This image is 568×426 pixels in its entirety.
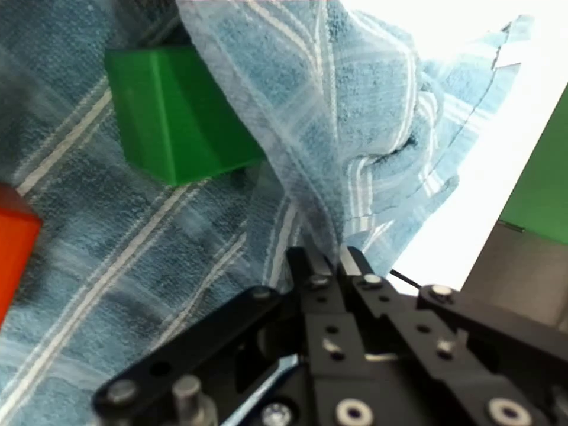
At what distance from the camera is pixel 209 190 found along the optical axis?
22.4 centimetres

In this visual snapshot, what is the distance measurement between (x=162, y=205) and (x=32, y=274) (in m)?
0.069

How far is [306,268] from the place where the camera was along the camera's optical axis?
0.450ft

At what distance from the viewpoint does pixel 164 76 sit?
138mm

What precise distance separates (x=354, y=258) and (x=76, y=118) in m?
0.129

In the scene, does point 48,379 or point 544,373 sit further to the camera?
point 48,379

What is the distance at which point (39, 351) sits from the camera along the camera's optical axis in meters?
0.190

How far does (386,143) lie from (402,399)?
0.167 m

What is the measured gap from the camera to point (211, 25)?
0.128m

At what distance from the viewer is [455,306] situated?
0.117 meters

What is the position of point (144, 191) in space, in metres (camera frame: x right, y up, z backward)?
(-0.071, 0.011, -0.200)

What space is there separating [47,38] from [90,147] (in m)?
0.046

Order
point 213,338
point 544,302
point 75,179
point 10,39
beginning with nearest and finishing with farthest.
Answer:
point 213,338, point 10,39, point 75,179, point 544,302

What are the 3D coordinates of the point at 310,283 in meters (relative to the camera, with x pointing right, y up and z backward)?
(0.008, -0.021, -0.124)

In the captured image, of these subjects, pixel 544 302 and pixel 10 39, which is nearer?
pixel 10 39

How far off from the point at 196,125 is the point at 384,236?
242mm

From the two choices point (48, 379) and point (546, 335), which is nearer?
point (546, 335)

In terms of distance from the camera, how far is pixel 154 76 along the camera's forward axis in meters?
0.137

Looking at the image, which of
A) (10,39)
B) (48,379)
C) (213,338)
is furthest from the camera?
(48,379)

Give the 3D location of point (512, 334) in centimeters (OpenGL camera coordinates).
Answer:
(5.5, -3.0, -10.6)

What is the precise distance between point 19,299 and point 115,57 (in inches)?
4.60

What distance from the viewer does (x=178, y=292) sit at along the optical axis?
235mm

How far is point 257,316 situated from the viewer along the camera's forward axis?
0.109 metres
